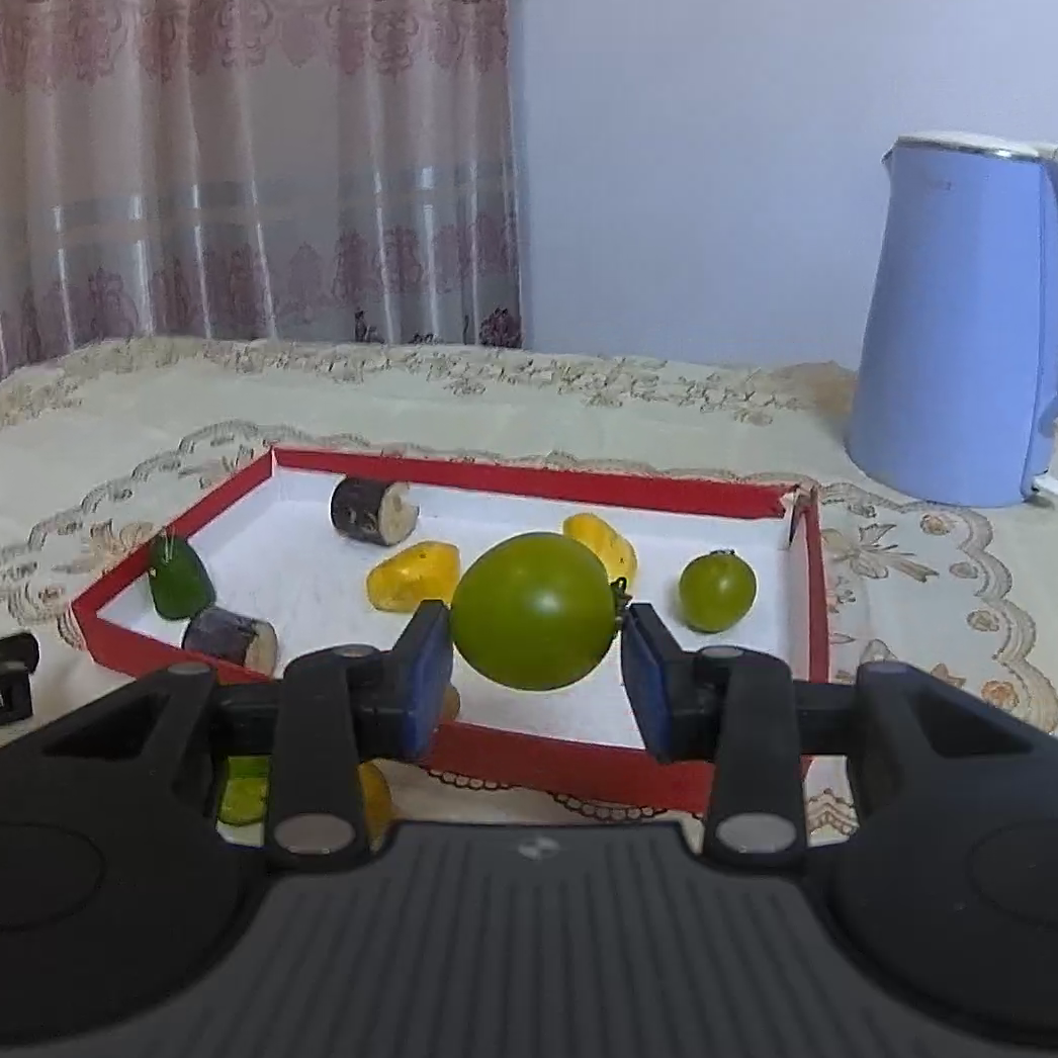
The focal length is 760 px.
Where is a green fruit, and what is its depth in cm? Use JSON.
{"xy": [533, 607], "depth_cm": 13.1}
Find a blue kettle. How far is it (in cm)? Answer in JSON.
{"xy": [960, 379], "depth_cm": 41.5}
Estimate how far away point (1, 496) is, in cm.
46.4
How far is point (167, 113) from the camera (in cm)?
99.0
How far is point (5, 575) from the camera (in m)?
0.370
